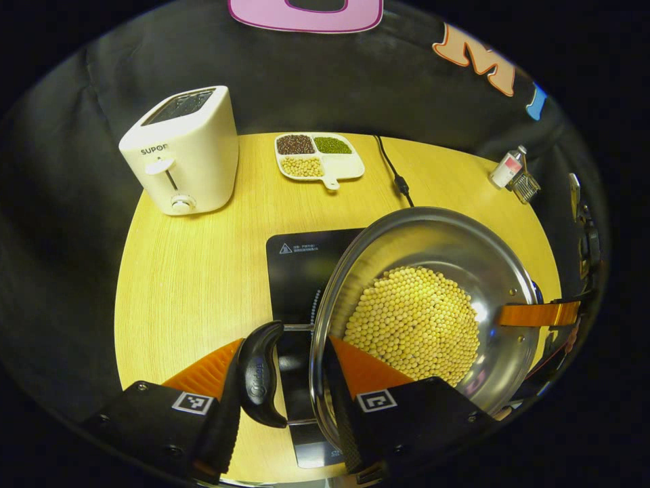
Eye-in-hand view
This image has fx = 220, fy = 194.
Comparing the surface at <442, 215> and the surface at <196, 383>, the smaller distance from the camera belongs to the surface at <196, 383>.
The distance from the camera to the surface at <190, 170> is 19.9 centimetres.
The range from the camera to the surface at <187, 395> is 5.2 centimetres.
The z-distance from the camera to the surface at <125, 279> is 19.8 centimetres.
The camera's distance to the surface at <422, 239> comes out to 19.2 centimetres.
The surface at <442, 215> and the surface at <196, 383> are 22.1 centimetres apart.
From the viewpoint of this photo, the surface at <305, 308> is 19.5 centimetres away.
